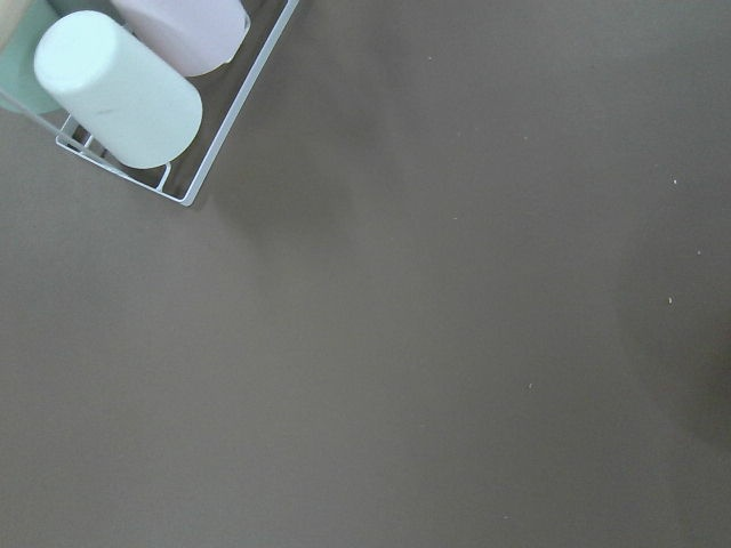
Is point <420, 514> nearer to the camera than point <82, 101>, or the other way round?
Answer:
Point <82, 101>.
How far away does point <276, 275> sit from the point where this was shot?
Answer:
About 43.5 cm.
Give me the depth of point <358, 85>.
Answer:
About 45.6 cm.
depth of point <348, 143>
Answer:
About 44.9 cm.
Taking point <185, 24> as the closer one, how much farther is point <456, 480>?
Answer:
About 5.7 cm.
